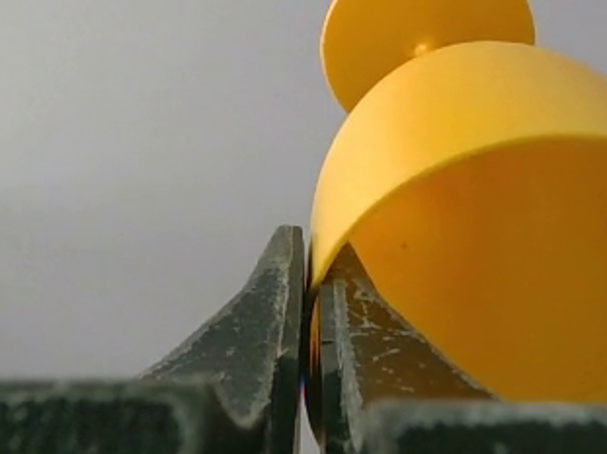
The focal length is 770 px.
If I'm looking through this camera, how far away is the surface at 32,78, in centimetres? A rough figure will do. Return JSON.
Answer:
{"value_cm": 78}
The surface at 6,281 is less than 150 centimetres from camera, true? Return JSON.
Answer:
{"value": true}
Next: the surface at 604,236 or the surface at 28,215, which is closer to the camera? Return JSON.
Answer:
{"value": "surface at 604,236"}
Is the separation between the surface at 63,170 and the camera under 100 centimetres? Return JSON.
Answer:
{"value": true}
